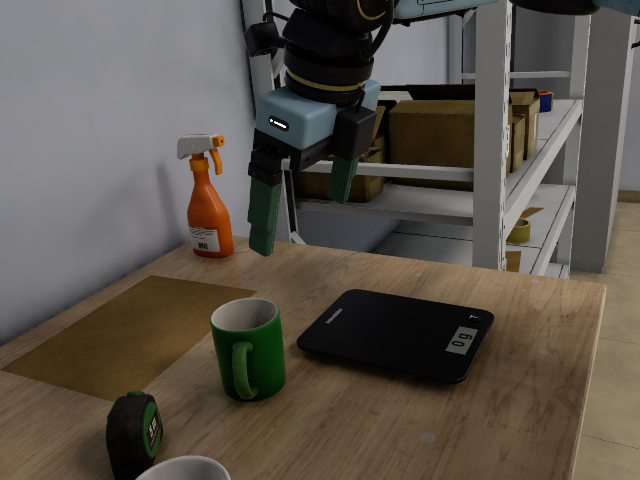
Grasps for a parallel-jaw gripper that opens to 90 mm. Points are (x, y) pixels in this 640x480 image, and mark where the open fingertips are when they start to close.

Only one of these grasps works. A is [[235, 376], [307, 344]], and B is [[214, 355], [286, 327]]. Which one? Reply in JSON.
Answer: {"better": "B", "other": "slips"}

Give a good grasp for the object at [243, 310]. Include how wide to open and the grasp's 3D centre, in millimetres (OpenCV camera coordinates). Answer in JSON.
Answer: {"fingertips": [[214, 355], [287, 329]], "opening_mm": 90, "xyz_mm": [-77, 116, 653]}

